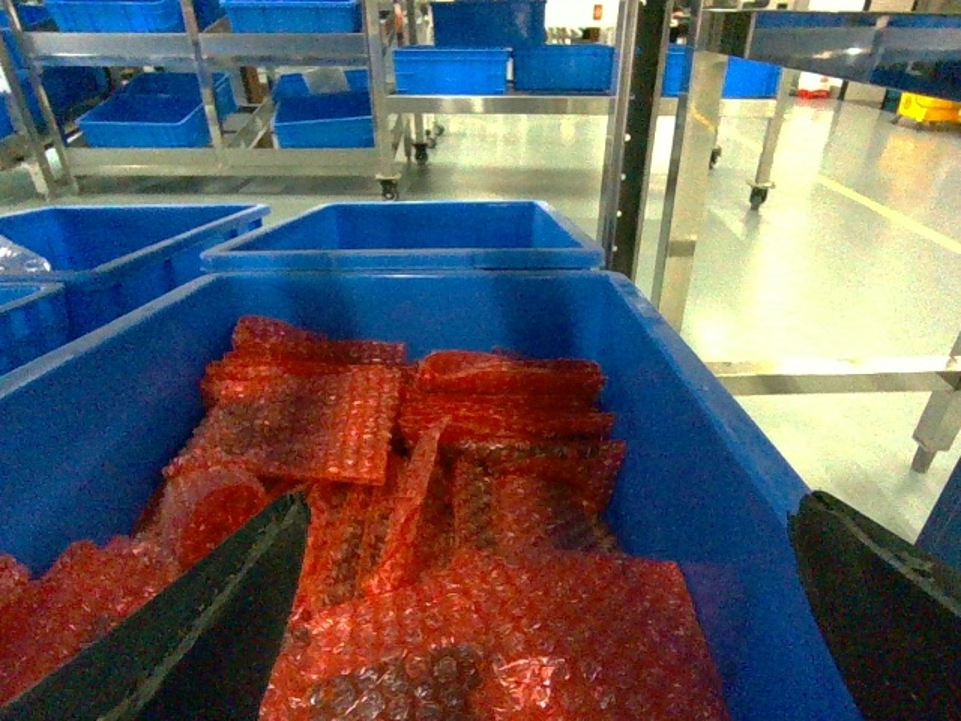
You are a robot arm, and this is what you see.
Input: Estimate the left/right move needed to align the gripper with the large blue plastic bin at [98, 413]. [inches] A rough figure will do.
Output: 9 in to the left
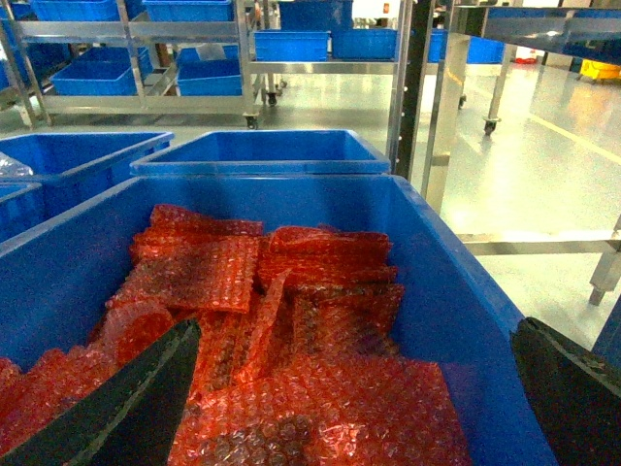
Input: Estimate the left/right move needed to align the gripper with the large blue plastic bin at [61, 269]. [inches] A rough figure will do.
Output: 9 in to the left
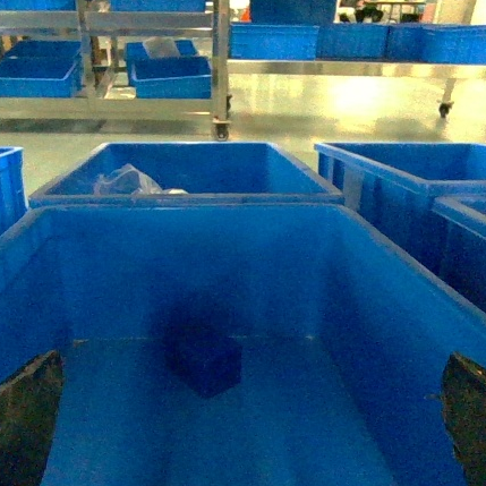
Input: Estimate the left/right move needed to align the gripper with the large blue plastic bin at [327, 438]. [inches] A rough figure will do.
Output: 4 in to the right
